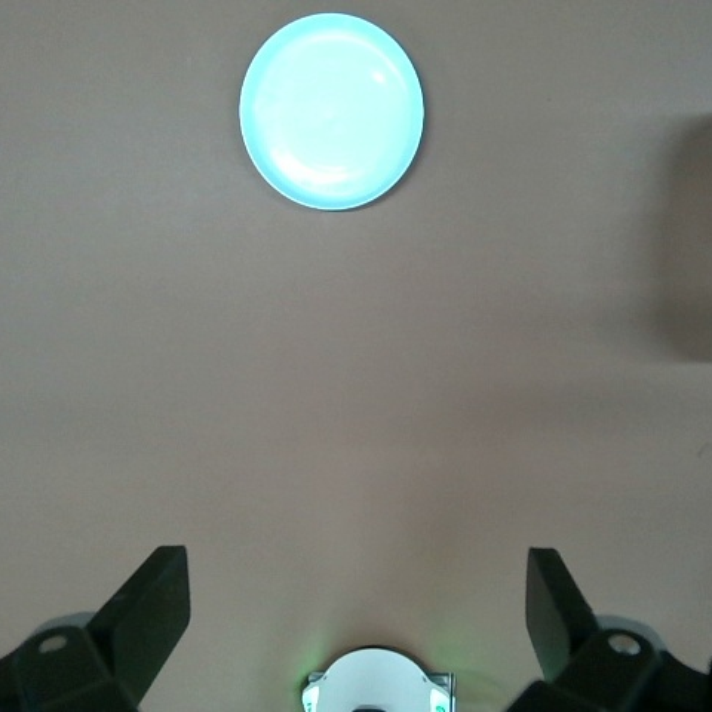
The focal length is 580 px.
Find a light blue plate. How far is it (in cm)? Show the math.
Location: (331, 95)
Edge pixels: (239, 111), (423, 111)
Apparent size = 423 − 239 = 184 px
Actual size ≈ 18.5 cm
Distance from the camera = focal length × actual size ÷ apparent size = 580 × 18.5 ÷ 184 = 58.3 cm
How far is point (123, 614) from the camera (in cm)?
11.7
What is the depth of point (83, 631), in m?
0.108
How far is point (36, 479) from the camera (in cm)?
69.3
